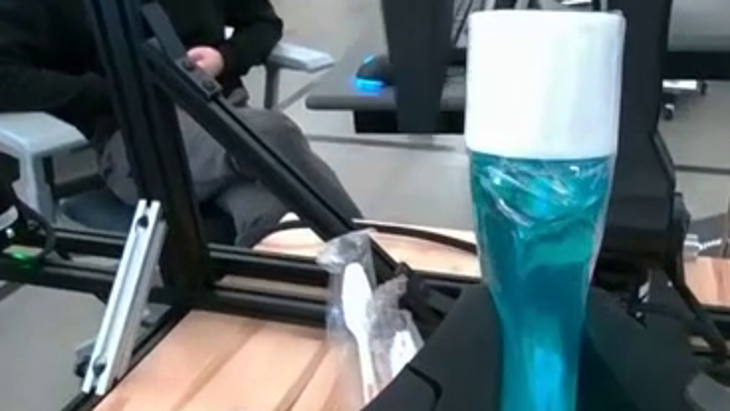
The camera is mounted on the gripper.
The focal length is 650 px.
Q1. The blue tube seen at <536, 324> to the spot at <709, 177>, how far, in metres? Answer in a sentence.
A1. They're about 2.642 m apart.

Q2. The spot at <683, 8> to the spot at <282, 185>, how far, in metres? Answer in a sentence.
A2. They're about 0.724 m apart.

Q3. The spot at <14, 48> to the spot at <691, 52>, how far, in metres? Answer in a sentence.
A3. They're about 1.209 m apart.

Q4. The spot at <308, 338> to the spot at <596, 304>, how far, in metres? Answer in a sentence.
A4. They're about 0.474 m apart.

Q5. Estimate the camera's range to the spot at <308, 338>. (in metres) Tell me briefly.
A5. Maybe 0.550 m.

